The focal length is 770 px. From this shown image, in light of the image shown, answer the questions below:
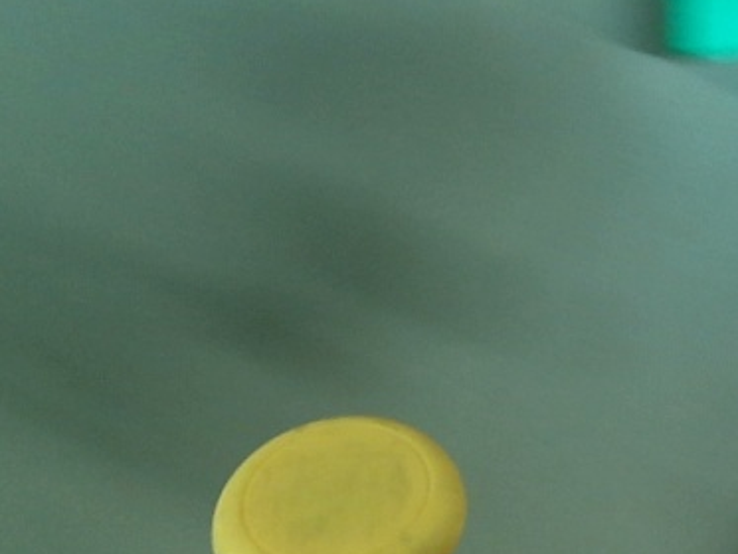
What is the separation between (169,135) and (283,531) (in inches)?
9.27

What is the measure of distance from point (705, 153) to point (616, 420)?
0.375 ft

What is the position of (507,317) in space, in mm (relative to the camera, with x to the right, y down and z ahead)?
(58, 17, 313)

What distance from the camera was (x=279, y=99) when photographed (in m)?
0.311

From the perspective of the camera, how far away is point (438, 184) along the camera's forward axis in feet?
1.004

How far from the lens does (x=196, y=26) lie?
315 millimetres

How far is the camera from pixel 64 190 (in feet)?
1.143

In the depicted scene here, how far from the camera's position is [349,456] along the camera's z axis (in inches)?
5.36

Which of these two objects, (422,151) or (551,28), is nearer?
(551,28)

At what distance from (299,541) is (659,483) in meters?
0.239

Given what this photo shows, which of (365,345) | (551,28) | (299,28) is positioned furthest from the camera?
(365,345)

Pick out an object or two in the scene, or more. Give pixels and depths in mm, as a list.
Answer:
- orange cap (341,515): 126 mm

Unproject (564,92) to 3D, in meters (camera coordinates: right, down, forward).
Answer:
(0.073, -0.068, 0.284)

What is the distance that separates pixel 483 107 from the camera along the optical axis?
0.293 metres

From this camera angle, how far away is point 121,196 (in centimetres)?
34.2

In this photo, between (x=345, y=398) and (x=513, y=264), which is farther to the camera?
(x=345, y=398)

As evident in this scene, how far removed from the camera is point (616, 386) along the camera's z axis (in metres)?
0.309
